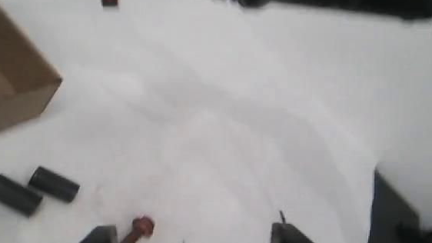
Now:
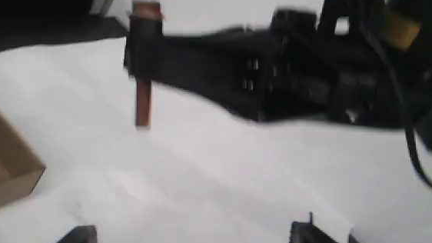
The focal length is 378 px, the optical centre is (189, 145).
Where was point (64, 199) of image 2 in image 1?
[82, 123]
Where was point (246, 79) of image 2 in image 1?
moved
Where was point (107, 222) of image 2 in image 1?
[132, 152]
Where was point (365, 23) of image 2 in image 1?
moved
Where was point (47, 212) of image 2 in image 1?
[63, 137]
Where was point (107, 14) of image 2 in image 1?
out of view
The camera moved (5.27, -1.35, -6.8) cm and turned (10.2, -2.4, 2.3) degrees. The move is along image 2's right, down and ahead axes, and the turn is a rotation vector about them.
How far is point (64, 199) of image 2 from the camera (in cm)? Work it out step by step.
Same point in image 1: (82, 123)
Lens distortion: small
Without the rotation = (82, 123) rotated by (-10.2, 2.4, -2.3) degrees = (99, 194)
Disparity in x = 99 - 64 = 35 px
Pixels from centre = 99 - 189 = -90 px
Depth = (focal length * move right - pixels from centre * move ahead) / disparity = (378 * 5.27 - (-90) * (-6.8)) / 35 = (1992.06 - 612) / 35 = 1380.06 / 35 = 39.4 cm
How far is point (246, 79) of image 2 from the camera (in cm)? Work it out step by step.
Same point in image 1: it moved, so can't triangulate
Estimated depth ≈ 20.4 cm
